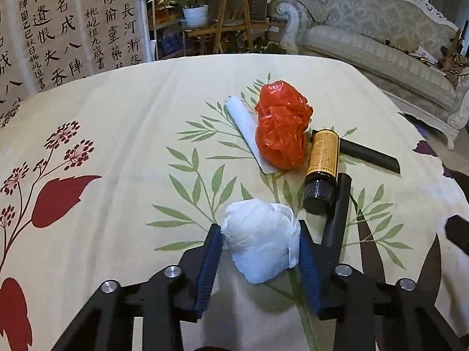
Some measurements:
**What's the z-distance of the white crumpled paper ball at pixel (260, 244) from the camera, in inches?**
4.0 inches.

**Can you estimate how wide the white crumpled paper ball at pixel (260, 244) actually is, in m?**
Probably around 0.038 meters.

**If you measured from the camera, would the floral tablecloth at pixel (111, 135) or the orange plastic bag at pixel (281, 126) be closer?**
Looks like the orange plastic bag.

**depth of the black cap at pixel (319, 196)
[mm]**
Approximately 135 millimeters.

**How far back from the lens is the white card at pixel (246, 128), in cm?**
Roughly 18.7 centimeters.

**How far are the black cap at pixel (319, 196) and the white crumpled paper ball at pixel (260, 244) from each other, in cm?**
Straight line: 5.4 centimeters.

